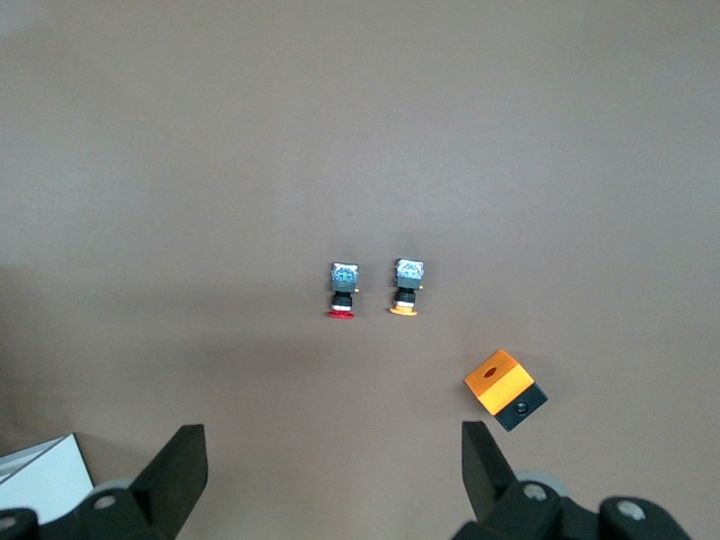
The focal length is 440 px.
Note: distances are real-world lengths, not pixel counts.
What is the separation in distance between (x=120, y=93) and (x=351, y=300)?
42.8 centimetres

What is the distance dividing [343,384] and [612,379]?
0.403 meters

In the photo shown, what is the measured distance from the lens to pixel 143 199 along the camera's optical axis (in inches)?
24.05

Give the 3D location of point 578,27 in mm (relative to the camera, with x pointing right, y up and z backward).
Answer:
(298, 337, -594)

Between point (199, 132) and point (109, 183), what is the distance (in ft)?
0.484

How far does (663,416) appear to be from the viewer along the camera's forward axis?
2.150 feet

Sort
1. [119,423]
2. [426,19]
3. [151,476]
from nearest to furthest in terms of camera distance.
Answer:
[151,476] < [426,19] < [119,423]

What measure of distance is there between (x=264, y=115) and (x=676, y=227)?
24.05 inches

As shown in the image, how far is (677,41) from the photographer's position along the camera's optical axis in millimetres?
598

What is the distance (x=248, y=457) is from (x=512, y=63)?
0.686 m

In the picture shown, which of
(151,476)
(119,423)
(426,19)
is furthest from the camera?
(119,423)

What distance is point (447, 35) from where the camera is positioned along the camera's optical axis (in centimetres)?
59.2

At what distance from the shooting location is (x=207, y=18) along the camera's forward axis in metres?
0.586

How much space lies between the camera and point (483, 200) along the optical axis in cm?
61.8

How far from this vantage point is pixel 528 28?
593 millimetres

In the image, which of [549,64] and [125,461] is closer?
[549,64]

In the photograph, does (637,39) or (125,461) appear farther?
(125,461)

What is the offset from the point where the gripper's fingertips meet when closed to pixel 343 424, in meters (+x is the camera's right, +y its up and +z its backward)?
(-0.018, -0.169, -0.487)

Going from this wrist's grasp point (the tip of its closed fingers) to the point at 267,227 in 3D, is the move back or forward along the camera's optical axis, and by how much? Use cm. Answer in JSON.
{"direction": "forward", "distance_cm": 45.4}

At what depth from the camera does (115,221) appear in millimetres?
613

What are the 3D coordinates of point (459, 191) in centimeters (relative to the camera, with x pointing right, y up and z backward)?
(13.7, 11.3, -61.6)

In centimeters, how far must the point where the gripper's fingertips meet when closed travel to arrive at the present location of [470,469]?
5.2

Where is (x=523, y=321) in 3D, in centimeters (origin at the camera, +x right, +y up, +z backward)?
(23.6, -7.3, -63.8)

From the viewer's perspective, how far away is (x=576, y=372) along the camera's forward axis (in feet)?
2.122

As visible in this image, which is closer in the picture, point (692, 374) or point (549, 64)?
point (549, 64)

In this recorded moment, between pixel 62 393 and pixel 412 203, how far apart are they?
58.3 centimetres

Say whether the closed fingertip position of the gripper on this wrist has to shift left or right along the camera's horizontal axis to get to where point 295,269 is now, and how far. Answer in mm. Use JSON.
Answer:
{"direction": "left", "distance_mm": 86}
